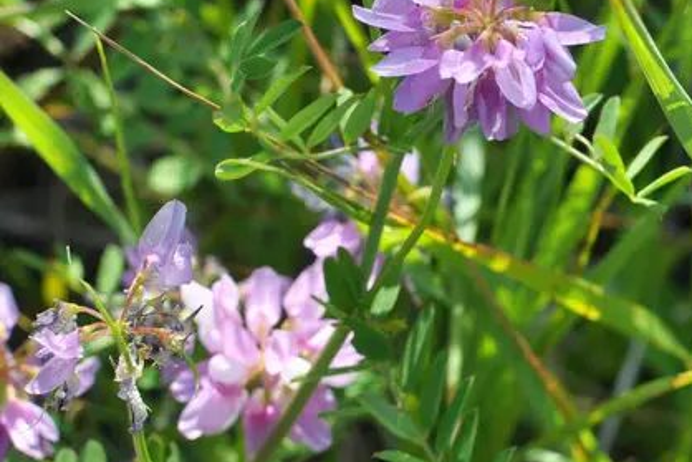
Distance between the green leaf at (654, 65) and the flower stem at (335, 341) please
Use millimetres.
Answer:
Approx. 49 millimetres.
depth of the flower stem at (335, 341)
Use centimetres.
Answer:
Approx. 25.2 centimetres.
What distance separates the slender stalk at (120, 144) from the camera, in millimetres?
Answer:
Approx. 269 millimetres.
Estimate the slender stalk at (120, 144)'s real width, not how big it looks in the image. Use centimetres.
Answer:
Approx. 0.1 centimetres.
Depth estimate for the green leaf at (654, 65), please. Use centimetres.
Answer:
Approx. 24.6 centimetres.
